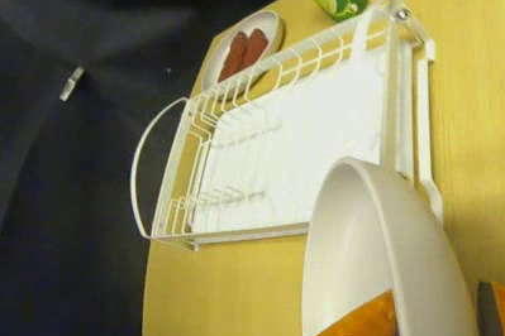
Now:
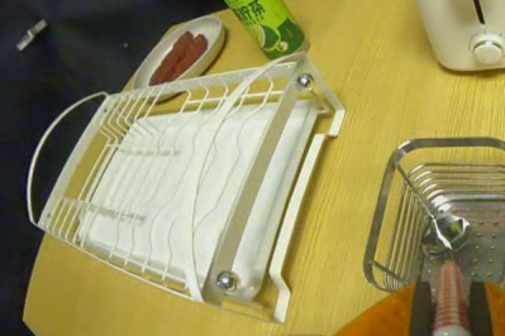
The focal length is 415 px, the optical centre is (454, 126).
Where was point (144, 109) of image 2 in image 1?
[229, 101]
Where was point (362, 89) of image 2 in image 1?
[440, 20]
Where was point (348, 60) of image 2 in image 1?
[417, 3]
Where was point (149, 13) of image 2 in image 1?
[187, 32]
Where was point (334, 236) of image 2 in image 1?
[469, 133]
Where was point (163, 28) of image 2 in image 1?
[208, 39]
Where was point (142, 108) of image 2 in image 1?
[225, 101]
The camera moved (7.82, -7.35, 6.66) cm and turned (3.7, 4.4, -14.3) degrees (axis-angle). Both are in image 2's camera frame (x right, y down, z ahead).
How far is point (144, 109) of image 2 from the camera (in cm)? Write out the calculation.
In image 1: (229, 101)
Lens distortion: too large to triangulate
Depth by eye ≈ 51.2 cm
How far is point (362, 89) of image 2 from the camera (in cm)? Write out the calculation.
In image 1: (440, 20)
Lens distortion: too large to triangulate
Depth by eye ≈ 43.5 cm
